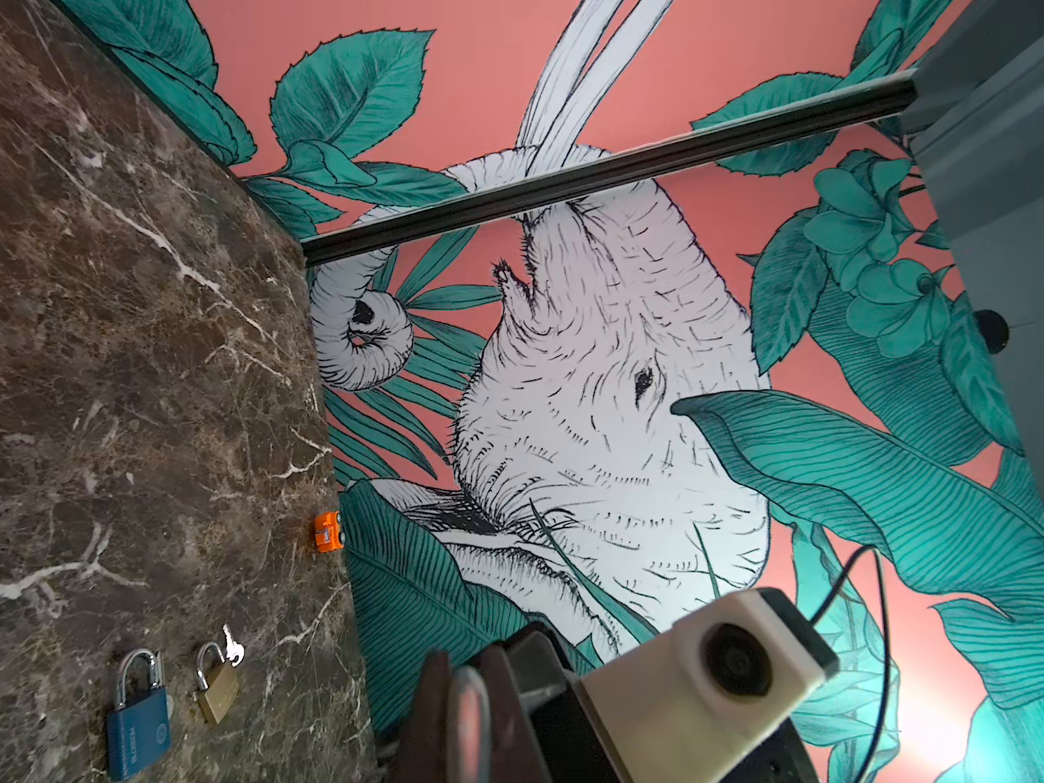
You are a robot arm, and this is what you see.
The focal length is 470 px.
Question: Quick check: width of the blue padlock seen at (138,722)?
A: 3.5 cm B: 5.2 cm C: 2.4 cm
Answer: A

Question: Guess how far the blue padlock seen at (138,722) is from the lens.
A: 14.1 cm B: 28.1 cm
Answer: B

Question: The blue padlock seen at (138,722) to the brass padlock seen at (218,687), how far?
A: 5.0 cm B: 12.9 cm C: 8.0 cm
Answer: C

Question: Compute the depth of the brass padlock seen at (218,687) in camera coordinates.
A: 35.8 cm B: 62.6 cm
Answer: A

